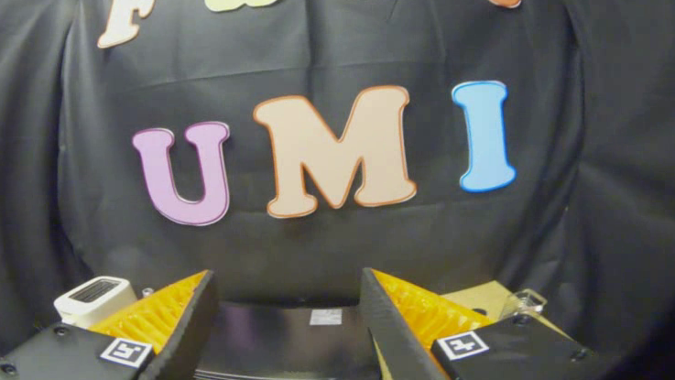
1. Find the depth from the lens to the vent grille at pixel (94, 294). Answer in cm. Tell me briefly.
Somewhere near 50 cm.
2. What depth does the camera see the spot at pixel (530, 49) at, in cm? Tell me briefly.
I'd estimate 65 cm.
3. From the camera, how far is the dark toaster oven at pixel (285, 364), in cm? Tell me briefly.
About 34 cm from the camera.
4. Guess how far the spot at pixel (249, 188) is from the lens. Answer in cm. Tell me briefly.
Estimated at 69 cm.
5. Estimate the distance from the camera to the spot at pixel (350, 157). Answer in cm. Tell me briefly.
Somewhere near 67 cm.
